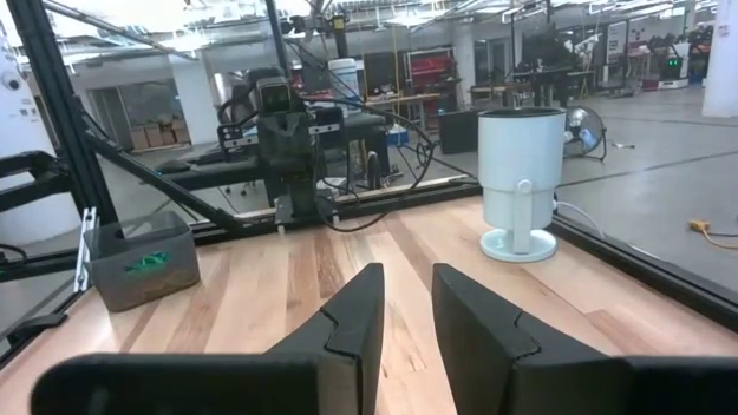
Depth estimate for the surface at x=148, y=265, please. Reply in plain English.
Close to 527 millimeters.

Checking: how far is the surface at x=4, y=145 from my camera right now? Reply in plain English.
It's about 2983 millimeters away.

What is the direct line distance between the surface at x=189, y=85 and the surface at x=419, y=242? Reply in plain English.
Estimated: 4265 millimeters.

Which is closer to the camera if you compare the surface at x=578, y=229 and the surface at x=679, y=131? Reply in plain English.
The surface at x=578, y=229 sits closer.

